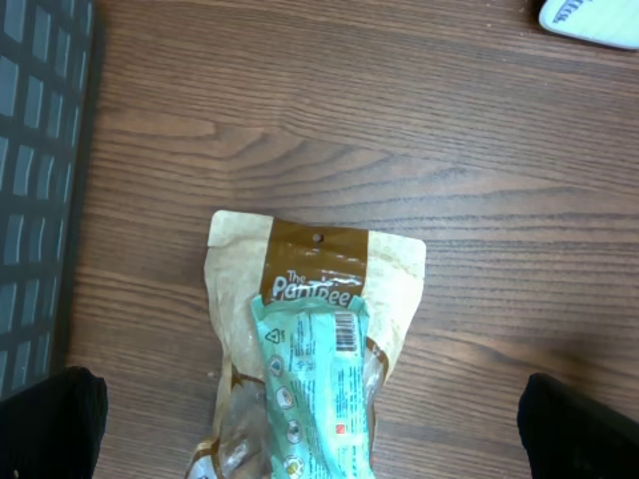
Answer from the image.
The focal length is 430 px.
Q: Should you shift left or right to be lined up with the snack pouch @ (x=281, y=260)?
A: left
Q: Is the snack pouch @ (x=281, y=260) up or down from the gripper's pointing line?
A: down
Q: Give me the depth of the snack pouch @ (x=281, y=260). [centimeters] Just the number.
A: 29.3
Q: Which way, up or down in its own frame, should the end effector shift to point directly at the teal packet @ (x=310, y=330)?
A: down
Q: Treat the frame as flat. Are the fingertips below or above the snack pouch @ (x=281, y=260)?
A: below
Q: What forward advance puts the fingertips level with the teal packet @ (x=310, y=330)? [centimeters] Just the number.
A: 14.4
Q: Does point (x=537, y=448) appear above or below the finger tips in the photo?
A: below
